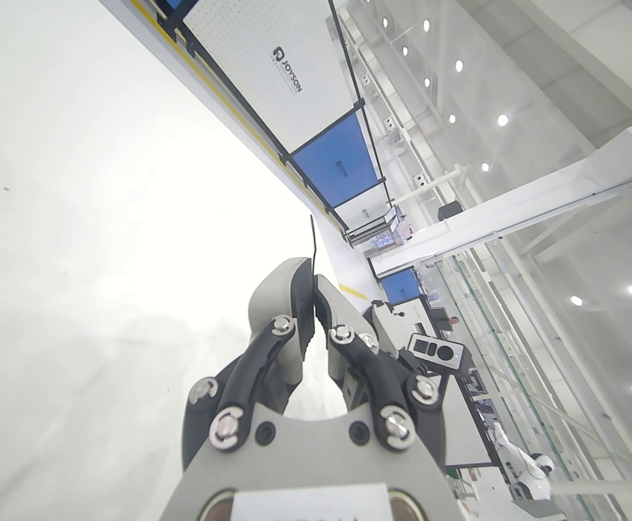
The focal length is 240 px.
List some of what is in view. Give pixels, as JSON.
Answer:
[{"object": "zip tie", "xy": [313, 242]}]

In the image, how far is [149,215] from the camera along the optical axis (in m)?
0.21

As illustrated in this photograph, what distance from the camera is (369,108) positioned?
5452mm

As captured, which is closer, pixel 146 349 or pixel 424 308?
pixel 146 349

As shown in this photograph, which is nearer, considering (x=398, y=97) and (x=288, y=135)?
(x=288, y=135)

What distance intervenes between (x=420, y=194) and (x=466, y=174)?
97.2 centimetres

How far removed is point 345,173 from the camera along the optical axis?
3042mm

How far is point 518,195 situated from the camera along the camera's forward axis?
3.31 m

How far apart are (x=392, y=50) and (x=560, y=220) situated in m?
5.53

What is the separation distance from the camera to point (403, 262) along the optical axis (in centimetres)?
431.1

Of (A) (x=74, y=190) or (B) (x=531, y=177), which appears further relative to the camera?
(B) (x=531, y=177)

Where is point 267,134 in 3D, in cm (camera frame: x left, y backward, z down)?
(47.3, -232.2, -146.6)

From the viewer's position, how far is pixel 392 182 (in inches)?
210.38

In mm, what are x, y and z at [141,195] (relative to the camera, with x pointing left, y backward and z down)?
(165, -213, -76)

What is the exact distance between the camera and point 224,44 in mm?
1618

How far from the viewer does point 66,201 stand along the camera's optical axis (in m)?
0.16

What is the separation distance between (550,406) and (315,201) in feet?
19.15

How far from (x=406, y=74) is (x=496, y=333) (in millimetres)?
6476
